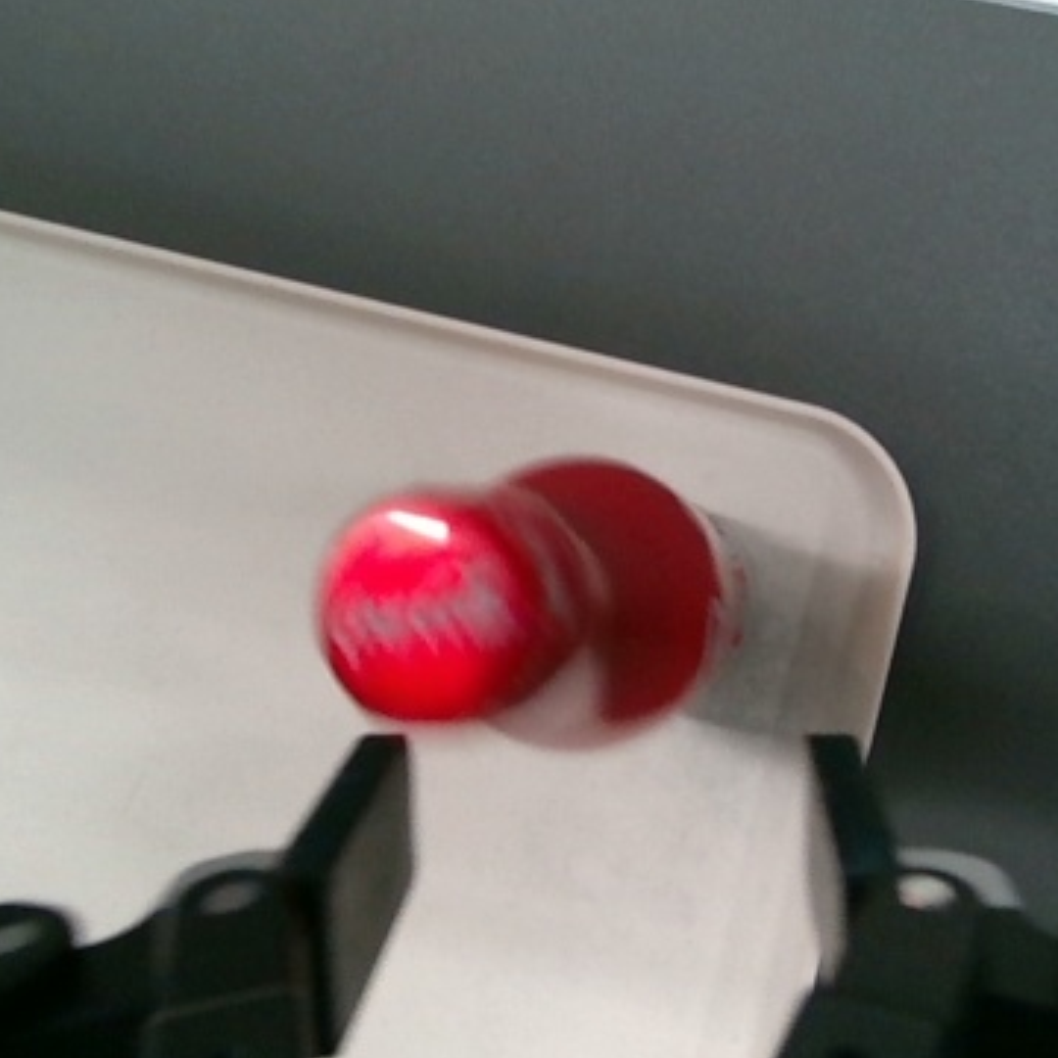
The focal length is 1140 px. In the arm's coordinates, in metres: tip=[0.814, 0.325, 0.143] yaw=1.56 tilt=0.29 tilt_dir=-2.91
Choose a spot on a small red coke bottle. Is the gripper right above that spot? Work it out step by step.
Small red coke bottle: pixel (518, 606)
Spot straight below the gripper: (626, 745)
Error right in the picture ~ -0.005 m
Error up in the picture ~ 0.026 m
Picture right, in the arm's axes = (cos(yaw), sin(yaw)) = (cos(1.56), sin(1.56)) = (0.011, 1.000)
Picture up, in the arm's axes = (-sin(yaw), cos(yaw)) = (-1.000, 0.011)
Move = error right * picture right + error up * picture up = -0.005 * (0.011, 1.000) + 0.026 * (-1.000, 0.011) = (-0.026, -0.005) m
New position = tip + move = (0.814, 0.325) + (-0.026, -0.005) = (0.788, 0.320) m
Length of the move = sqrt((-0.026)**2 + (-0.005)**2) = 0.026 m
Lined up (within 0.02 m)? 0.026 >= 0.02, so no
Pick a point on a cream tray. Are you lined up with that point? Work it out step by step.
Cream tray: pixel (1, 515)
Spot straight below the gripper: (626, 745)
Error right in the picture ~ -0.196 m
Error up in the picture ~ 0.050 m
Picture right, in the arm's axes = (cos(yaw), sin(yaw)) = (cos(1.56), sin(1.56)) = (0.011, 1.000)
Picture up, in the arm's axes = (-sin(yaw), cos(yaw)) = (-1.000, 0.011)
Move = error right * picture right + error up * picture up = -0.196 * (0.011, 1.000) + 0.050 * (-1.000, 0.011) = (-0.052, -0.195) m
New position = tip + move = (0.814, 0.325) + (-0.052, -0.195) = (0.762, 0.130) m
Length of the move = sqrt((-0.052)**2 + (-0.195)**2) = 0.202 m
Lined up (within 0.02 m)? 0.202 >= 0.02, so no
